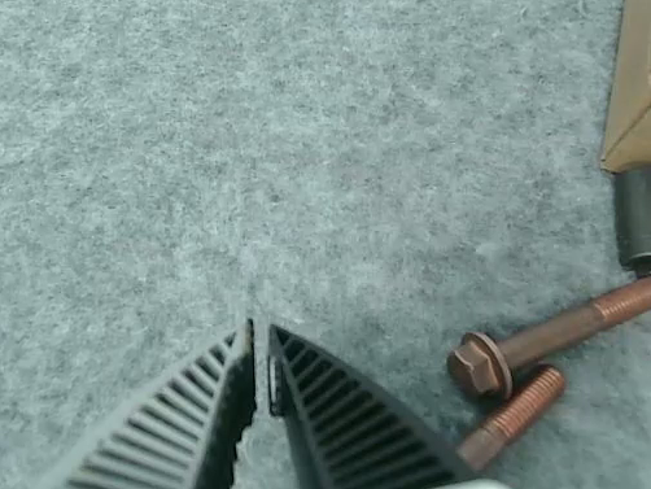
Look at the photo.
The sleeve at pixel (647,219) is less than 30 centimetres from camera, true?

yes

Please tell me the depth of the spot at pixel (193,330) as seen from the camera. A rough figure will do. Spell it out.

seventeen centimetres

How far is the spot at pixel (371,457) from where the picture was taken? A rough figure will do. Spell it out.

nine centimetres

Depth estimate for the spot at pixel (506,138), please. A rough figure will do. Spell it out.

twenty centimetres

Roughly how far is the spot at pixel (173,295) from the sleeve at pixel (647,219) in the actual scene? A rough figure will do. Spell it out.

fourteen centimetres

